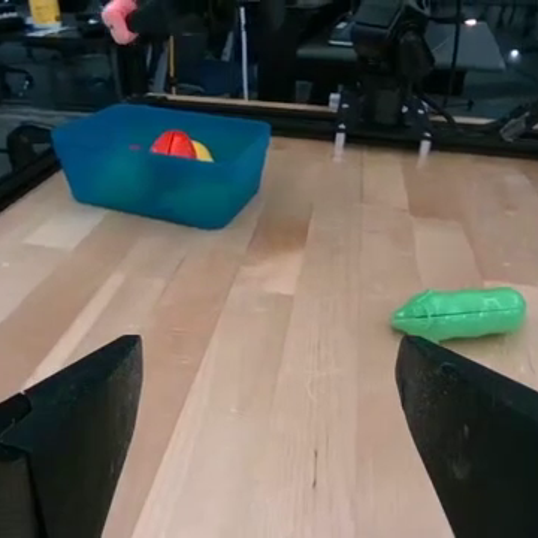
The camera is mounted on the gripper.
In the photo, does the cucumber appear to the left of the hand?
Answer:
no
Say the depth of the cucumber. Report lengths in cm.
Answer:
I'd say 30.0 centimetres.
